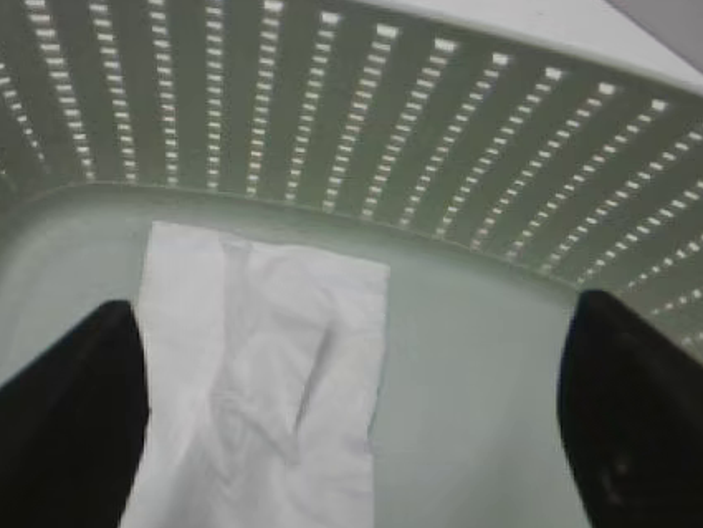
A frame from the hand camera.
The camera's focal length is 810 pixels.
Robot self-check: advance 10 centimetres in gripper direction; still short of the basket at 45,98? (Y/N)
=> N
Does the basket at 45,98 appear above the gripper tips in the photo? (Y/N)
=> Y.
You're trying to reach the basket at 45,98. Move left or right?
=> Hmm, left.
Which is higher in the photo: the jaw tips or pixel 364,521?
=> In the photo, the jaw tips appear higher than pixel 364,521.
